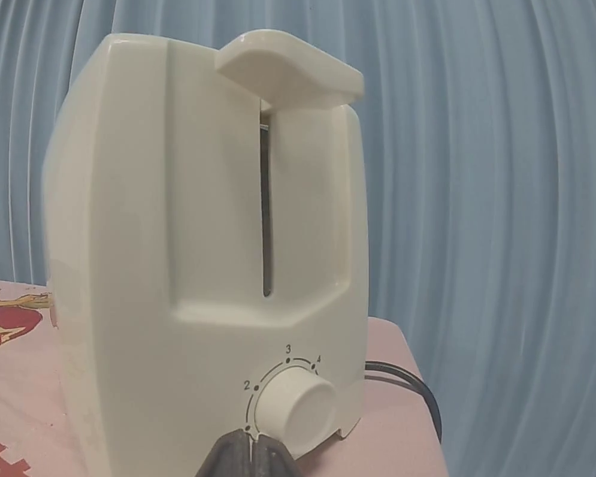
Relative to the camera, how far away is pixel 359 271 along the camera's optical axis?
0.428 feet

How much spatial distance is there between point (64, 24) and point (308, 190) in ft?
5.34

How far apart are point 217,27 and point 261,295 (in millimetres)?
1065

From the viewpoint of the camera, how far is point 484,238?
2.565ft

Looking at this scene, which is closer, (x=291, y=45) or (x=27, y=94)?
(x=291, y=45)

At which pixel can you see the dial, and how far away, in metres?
[302,412], 0.090 metres

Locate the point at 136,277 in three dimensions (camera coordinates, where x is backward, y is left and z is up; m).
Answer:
(-0.069, 0.039, -0.009)

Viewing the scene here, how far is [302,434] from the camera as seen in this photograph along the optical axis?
0.09m

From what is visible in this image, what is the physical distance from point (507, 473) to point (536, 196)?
0.87 meters

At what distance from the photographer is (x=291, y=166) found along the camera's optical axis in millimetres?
105

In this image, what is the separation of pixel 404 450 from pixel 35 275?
149.9 centimetres

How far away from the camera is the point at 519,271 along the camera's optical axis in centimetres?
76.9

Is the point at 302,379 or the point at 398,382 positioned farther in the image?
the point at 398,382

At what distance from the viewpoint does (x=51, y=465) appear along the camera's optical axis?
87 mm

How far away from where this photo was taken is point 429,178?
2.599 ft

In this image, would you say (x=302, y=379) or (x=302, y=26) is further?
(x=302, y=26)

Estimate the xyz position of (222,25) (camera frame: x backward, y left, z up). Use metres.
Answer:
(-0.876, 0.216, 0.682)

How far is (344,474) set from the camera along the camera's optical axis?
110 millimetres
